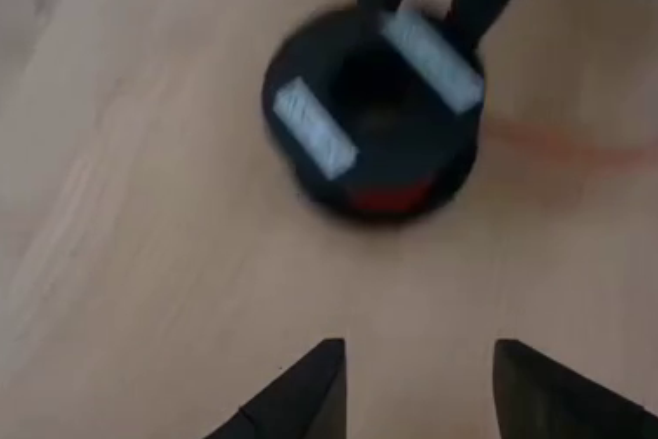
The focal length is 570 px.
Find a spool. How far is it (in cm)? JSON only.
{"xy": [375, 108], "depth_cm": 17.0}
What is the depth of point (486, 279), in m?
0.182
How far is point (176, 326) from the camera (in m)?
0.189
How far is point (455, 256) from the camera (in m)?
0.185
